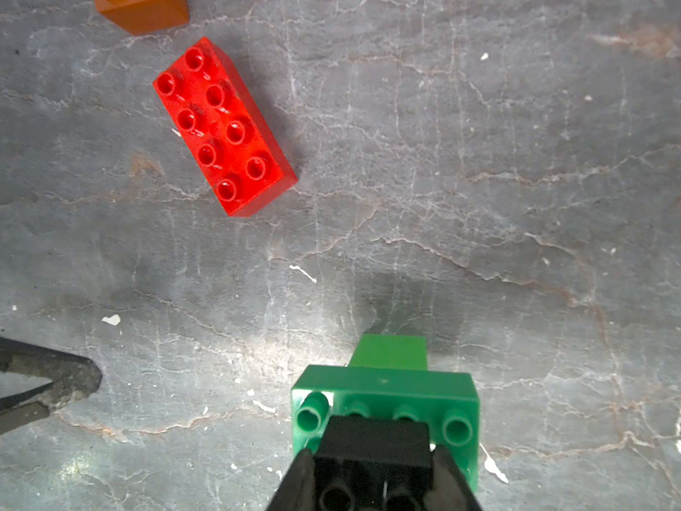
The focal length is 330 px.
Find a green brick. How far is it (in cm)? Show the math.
Pixel: (357, 389)
Endpoints: (295, 383), (478, 420)
Span in the image = √((478 - 295)² + (420 - 383)²) = 187 px
Physical span ≈ 6.3 cm
Distance = focal length · physical span / span in the image = 330 · 6.3 / 187 = 11.1 cm
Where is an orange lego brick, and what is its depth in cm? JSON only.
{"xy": [144, 8], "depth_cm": 14.4}
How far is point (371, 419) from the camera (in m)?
0.103
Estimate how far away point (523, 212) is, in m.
0.150
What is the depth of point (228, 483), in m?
0.191
